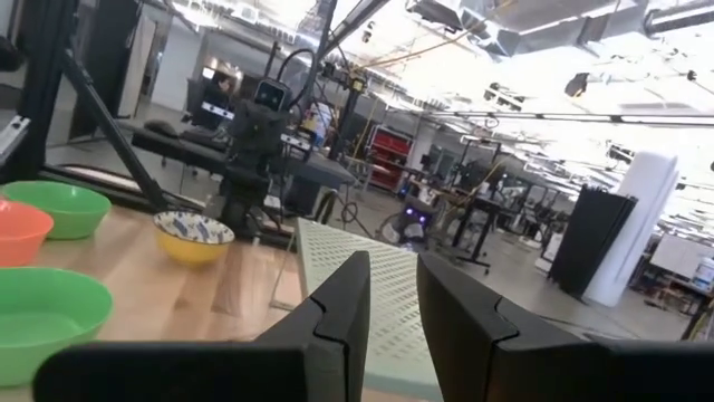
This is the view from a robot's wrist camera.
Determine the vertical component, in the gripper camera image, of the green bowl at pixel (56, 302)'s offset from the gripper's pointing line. Down by 15.6 cm
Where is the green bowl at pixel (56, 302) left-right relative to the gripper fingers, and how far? Left by 30.4 cm
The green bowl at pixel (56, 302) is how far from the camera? 34.8 cm
